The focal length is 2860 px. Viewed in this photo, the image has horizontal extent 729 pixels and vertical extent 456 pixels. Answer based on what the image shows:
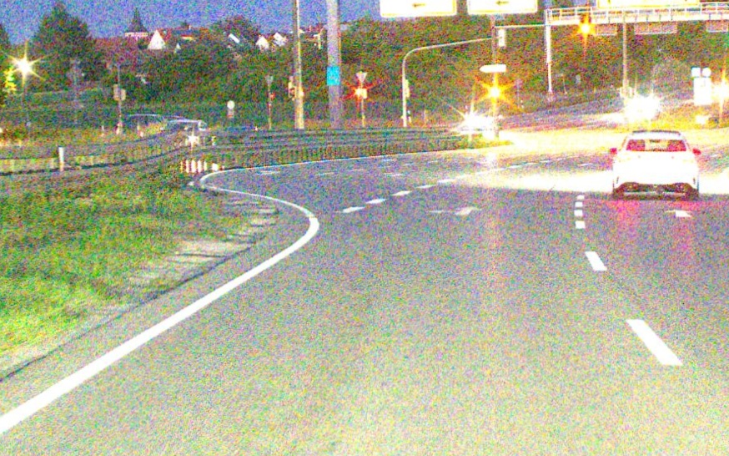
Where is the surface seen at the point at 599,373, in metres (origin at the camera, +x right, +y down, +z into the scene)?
(1.39, 0.86, 16.96)

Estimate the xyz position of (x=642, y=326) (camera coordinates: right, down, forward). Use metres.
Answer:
(2.00, 0.70, 20.54)

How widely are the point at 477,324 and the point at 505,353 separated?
106 inches

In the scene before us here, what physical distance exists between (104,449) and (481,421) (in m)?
2.05

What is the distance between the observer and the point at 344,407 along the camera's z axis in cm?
1504

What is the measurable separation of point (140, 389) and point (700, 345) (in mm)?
4631

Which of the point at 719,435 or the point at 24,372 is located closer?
the point at 719,435

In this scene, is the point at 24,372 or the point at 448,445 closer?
the point at 448,445

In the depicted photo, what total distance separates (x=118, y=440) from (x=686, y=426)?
2.76 meters

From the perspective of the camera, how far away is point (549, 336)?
19692 millimetres

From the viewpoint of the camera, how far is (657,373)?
1688 centimetres

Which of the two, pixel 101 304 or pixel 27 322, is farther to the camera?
pixel 101 304

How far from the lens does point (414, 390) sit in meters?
15.9

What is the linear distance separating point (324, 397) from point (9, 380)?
255 cm

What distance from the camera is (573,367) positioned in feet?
57.1

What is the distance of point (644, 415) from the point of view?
1446 centimetres

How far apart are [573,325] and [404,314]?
1.73m

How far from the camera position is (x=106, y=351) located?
18764 millimetres

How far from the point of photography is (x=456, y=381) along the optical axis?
16.5 m

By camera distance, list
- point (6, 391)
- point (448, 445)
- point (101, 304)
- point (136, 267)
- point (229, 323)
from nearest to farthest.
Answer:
point (448, 445) → point (6, 391) → point (229, 323) → point (101, 304) → point (136, 267)

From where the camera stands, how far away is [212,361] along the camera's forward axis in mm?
17935

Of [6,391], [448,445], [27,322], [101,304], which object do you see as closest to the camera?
[448,445]

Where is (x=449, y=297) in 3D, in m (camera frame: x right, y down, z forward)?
(0.73, 0.59, 24.38)
